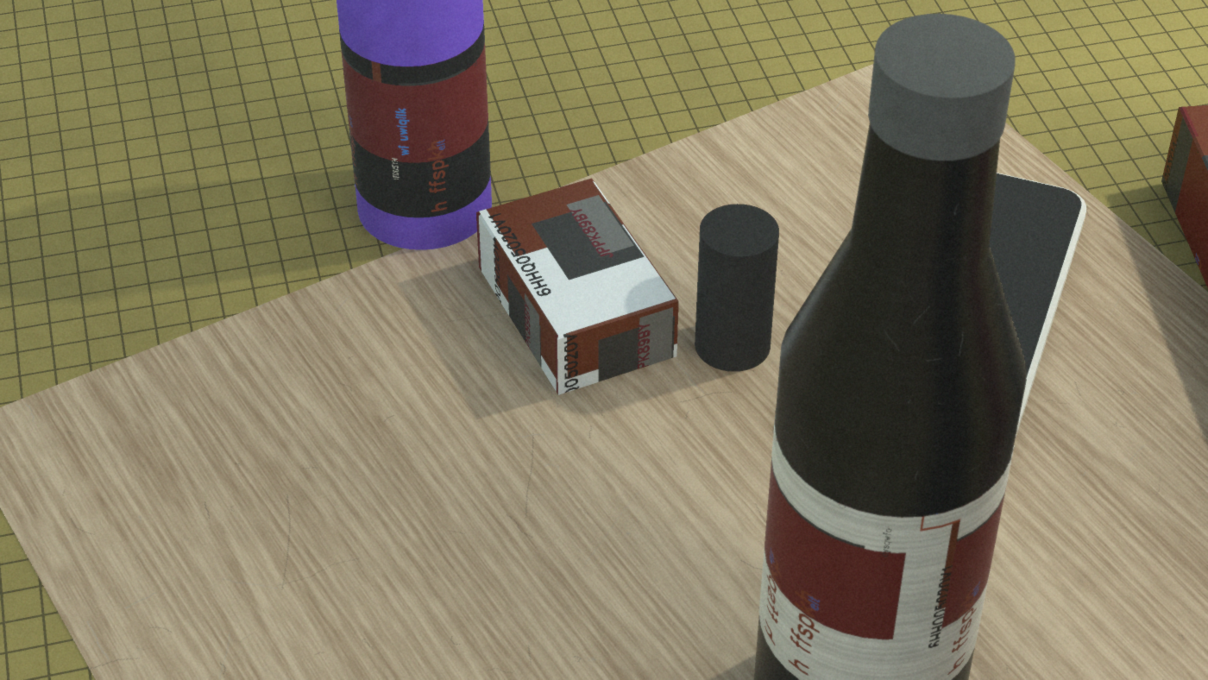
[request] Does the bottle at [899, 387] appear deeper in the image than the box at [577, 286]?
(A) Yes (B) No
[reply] (B)
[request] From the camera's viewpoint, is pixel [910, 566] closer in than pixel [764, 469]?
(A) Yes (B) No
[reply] (A)
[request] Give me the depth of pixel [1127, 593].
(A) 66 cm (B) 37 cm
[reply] (A)
